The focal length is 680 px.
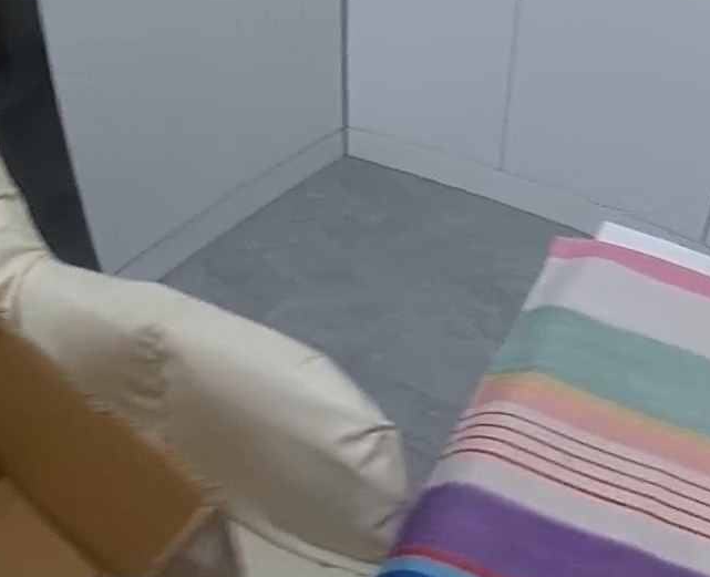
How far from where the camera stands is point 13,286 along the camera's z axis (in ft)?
1.584

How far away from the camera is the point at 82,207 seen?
1128 mm

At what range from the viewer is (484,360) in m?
1.136

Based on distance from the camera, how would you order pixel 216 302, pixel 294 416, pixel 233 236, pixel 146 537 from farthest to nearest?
1. pixel 233 236
2. pixel 216 302
3. pixel 294 416
4. pixel 146 537

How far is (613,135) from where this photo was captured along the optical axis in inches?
50.06

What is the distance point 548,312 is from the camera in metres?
0.522

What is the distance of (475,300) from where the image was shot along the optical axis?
49.62 inches

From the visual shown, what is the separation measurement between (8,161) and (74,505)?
81.1cm

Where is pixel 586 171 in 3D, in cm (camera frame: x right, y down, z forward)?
(47.3, -25.5, 135.1)

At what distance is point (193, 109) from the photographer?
4.149 ft

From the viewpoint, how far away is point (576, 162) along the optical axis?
53.46 inches

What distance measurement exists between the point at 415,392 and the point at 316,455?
0.724 metres

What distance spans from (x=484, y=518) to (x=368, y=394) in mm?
717

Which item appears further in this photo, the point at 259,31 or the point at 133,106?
the point at 259,31

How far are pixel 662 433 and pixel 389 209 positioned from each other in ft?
3.741

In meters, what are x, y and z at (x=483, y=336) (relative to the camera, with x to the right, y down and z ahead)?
(0.226, 0.083, 1.186)

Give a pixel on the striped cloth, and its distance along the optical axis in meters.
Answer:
[670,568], 0.336 meters

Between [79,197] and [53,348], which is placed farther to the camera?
[79,197]
